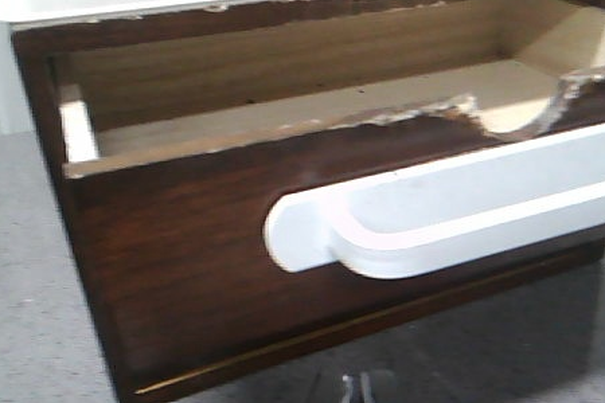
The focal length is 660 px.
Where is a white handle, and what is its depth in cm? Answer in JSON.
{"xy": [424, 218], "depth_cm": 23.7}
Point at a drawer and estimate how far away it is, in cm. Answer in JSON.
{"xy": [292, 176], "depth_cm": 22.4}
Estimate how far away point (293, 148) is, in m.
0.22
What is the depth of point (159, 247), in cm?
21.6
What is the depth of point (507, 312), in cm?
44.6
